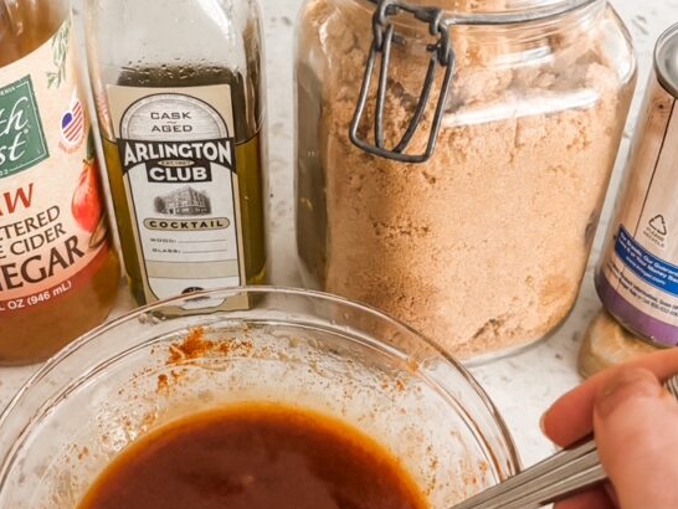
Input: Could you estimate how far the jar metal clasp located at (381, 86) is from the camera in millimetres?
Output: 455 mm.
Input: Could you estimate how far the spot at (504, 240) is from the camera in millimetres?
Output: 516 mm.
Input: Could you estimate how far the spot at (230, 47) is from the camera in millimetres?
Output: 506 mm.
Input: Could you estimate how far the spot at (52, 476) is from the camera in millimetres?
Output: 512 mm.
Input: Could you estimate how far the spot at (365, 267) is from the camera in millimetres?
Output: 532 mm.
